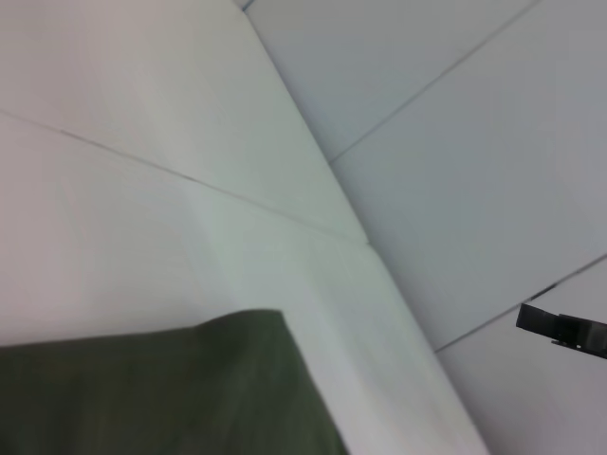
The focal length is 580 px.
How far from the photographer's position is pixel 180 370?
1.089ft

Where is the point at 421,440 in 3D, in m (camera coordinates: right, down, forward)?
(0.140, 0.236, 0.658)

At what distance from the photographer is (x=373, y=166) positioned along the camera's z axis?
1001mm

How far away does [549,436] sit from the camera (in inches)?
32.34

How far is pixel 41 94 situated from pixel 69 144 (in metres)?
0.05

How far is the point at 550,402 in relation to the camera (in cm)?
82.5

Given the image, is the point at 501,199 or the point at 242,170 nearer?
the point at 242,170

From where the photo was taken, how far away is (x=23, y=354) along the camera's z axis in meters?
0.27

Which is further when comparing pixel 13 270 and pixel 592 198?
pixel 592 198

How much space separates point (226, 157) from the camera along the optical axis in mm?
677

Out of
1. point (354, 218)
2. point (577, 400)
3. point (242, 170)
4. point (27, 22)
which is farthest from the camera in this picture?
point (354, 218)

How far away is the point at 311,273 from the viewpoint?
683 mm

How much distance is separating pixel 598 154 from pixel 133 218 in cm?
68.1

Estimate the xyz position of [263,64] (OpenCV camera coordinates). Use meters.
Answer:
(-0.062, -0.305, 1.060)

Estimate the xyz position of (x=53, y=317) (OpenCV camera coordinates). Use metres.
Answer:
(-0.140, 0.049, 0.335)

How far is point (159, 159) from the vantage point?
0.55m

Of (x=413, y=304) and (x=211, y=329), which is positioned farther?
(x=413, y=304)

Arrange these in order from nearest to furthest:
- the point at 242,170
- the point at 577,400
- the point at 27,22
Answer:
the point at 27,22 < the point at 242,170 < the point at 577,400

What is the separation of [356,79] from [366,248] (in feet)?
1.05

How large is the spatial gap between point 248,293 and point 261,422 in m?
0.18

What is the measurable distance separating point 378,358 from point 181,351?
40.4 centimetres

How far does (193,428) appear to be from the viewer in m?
0.33

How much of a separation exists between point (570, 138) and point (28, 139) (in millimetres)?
738
